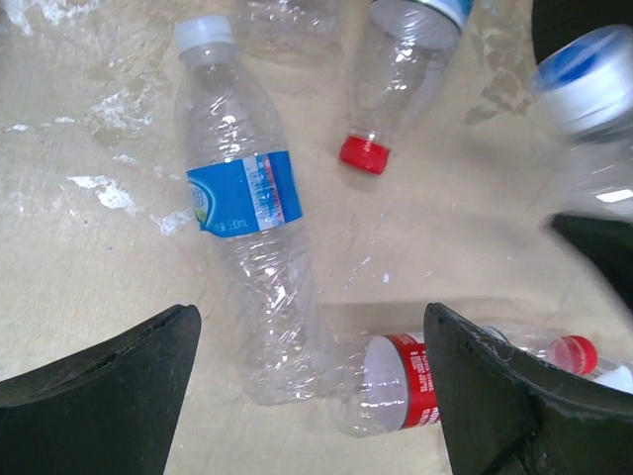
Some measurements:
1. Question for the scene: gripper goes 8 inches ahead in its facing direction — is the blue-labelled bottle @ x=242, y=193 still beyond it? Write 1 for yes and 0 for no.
0
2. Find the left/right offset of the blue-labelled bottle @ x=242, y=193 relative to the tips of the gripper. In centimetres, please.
left by 3.8 centimetres
